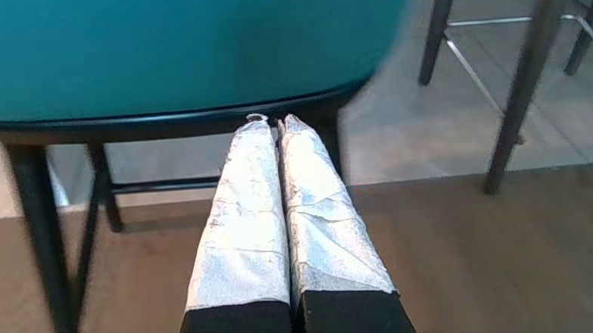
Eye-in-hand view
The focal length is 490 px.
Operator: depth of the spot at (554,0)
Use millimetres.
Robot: 792
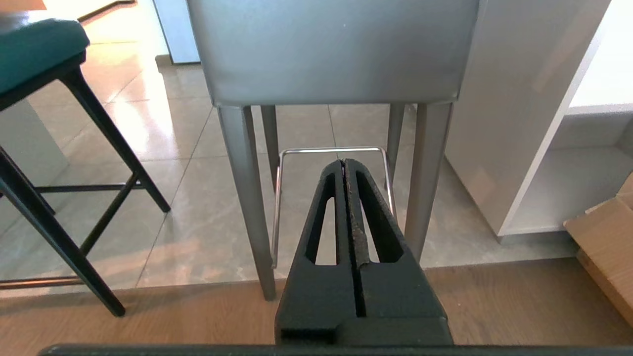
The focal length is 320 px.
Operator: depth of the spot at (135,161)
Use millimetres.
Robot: 903
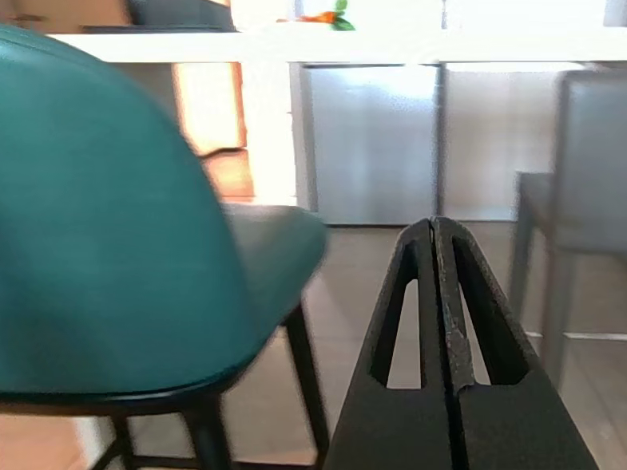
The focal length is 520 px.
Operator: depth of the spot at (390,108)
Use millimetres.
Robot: 2375
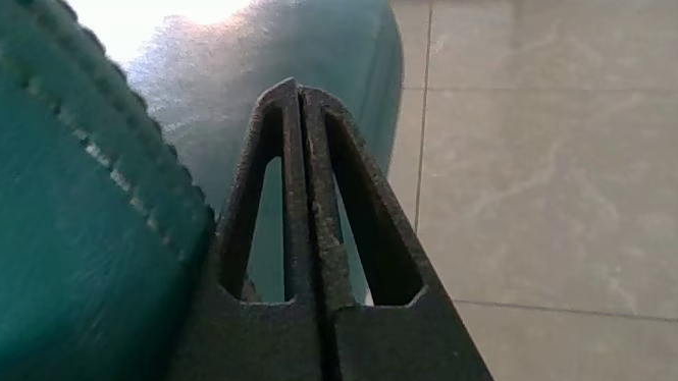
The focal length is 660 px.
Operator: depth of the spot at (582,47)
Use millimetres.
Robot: 1571
